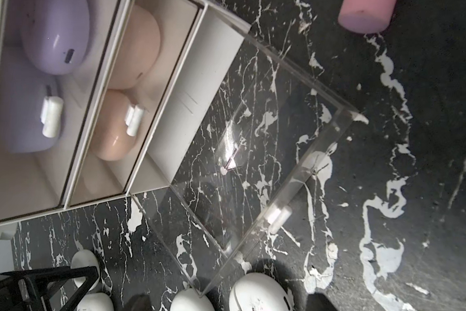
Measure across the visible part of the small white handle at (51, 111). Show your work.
Physical size ≈ 2.2 cm
Edges: (48, 137), (53, 96)
Size in the image = √((53 − 48)² + (137 − 96)²) = 41 px
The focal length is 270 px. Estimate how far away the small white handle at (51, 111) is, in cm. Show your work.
Depth = focal length × physical size / size in the image = 270 × 2.2 / 41 = 14.5 cm
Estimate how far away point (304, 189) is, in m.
0.186
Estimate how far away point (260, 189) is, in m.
0.206
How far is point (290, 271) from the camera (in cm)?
19.6
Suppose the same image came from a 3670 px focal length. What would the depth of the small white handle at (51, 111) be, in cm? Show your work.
Depth = focal length × physical size / size in the image = 3670 × 2.2 / 41 = 196.9 cm
